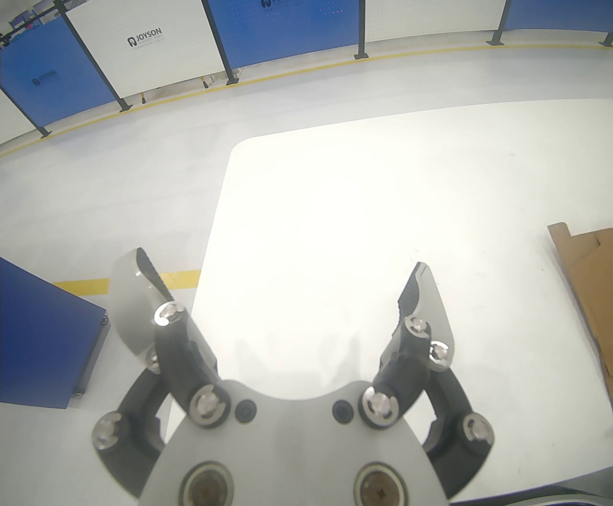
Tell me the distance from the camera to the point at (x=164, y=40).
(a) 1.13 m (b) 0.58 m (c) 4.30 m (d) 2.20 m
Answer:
d
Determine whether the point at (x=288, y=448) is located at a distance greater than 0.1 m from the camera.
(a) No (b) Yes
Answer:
a
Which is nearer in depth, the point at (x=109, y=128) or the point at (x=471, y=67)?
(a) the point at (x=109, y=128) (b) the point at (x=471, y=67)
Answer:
b
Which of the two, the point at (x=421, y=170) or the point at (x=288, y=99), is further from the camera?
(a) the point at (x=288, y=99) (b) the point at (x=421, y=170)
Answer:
a
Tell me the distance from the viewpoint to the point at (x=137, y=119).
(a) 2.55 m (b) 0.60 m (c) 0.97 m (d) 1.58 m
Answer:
a
